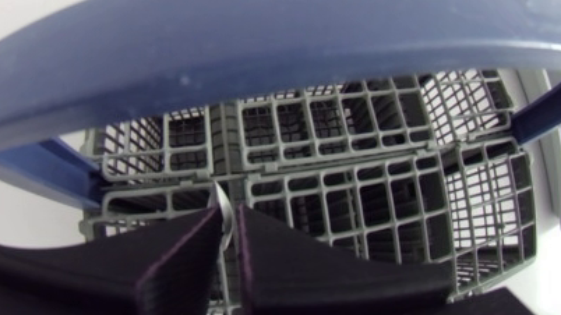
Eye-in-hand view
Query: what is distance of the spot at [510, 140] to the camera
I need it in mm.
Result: 139 millimeters
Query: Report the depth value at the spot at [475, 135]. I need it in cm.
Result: 13.7 centimeters
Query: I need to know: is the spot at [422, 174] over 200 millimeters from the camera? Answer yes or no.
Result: no
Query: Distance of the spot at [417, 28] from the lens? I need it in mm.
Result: 32 millimeters
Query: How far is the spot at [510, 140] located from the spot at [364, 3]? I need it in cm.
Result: 15.8 centimeters
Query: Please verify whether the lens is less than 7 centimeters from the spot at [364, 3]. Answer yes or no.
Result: yes
